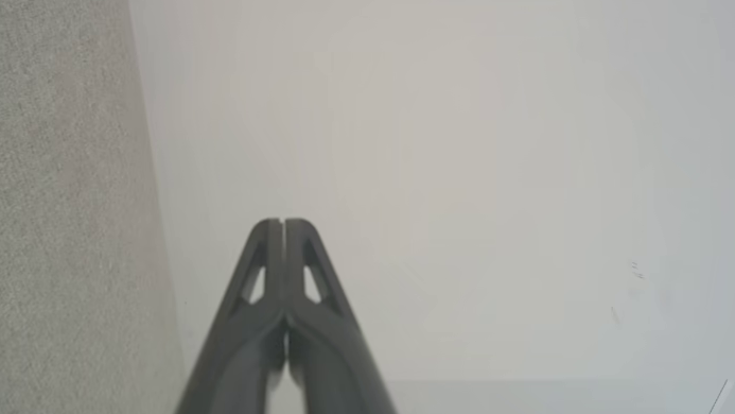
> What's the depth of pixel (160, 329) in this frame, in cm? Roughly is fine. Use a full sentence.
From the lens, pixel (160, 329) is about 46 centimetres away.
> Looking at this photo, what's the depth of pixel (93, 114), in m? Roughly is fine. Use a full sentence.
The depth of pixel (93, 114) is 0.30 metres.
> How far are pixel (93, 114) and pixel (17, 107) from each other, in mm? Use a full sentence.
Pixel (17, 107) lies at a distance from pixel (93, 114) of about 85 millimetres.
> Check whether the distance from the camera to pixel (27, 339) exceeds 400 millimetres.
no
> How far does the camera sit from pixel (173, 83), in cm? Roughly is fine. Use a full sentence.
The camera is separated from pixel (173, 83) by 61 centimetres.
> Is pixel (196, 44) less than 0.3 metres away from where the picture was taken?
no
